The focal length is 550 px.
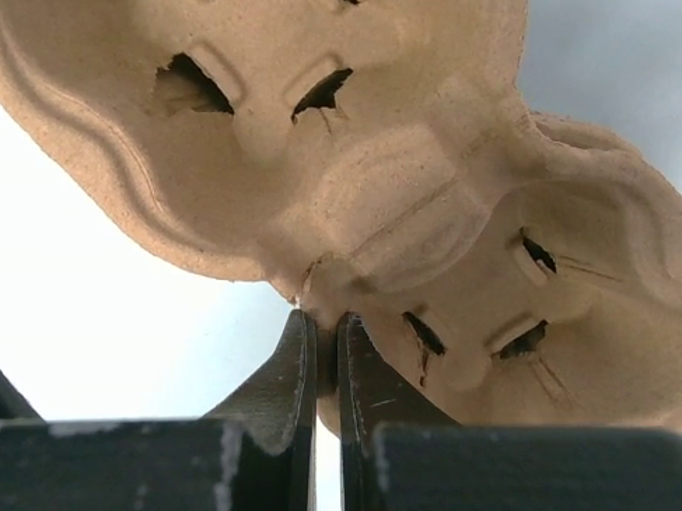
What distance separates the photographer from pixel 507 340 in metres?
0.17

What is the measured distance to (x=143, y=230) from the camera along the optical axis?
126 mm

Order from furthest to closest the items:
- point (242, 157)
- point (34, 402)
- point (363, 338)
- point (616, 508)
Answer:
point (34, 402) > point (242, 157) > point (363, 338) > point (616, 508)

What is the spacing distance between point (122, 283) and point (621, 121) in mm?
221

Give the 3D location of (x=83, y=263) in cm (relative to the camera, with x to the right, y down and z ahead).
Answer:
(-12.2, 0.4, 25.6)

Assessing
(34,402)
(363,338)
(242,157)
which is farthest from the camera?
(34,402)

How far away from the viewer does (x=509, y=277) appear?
0.538ft

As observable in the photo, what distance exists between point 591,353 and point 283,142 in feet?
0.35

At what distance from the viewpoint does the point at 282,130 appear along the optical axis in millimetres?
147

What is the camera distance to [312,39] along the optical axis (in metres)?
0.15

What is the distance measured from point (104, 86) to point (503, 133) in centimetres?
9.5

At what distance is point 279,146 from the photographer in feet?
0.48

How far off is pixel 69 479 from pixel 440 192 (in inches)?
4.41

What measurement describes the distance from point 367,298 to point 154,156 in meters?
0.06

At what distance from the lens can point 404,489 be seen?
0.03 m

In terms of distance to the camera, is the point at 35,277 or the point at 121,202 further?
the point at 35,277

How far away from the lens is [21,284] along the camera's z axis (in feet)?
0.87

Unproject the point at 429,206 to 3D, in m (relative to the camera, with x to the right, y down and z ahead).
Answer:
(0.021, -0.012, 0.133)

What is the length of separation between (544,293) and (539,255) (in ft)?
0.04

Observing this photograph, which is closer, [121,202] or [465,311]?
[121,202]

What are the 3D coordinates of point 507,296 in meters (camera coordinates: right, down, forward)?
(0.050, 0.012, 0.165)

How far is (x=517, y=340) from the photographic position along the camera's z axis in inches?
6.56

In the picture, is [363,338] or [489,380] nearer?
[363,338]
